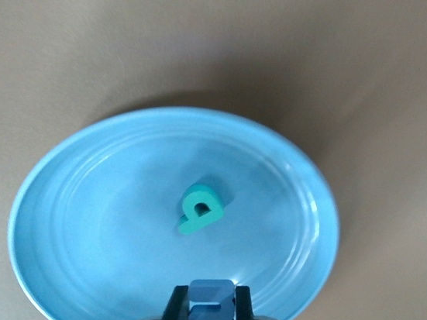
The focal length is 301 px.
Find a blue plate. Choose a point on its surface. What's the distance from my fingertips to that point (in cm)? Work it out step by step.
Where the fingertips would meet: at (211, 303), depth: about 16.4 cm
Blue plate: at (73, 232), depth: about 18.6 cm
Ahead = object depth - fingertip depth = 18.6 - 16.4 = 2.2 cm
Right of the fingertips: about -8.7 cm
Down from the fingertips: about -3.5 cm
Total distance = sqrt(ahead^2 + right^2 + down^2) = sqrt(2.2^2 + (-8.7)^2 + (-3.5)^2) = 9.6 cm
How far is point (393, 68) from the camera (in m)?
0.169
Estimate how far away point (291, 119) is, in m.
0.176
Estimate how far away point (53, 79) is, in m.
0.151
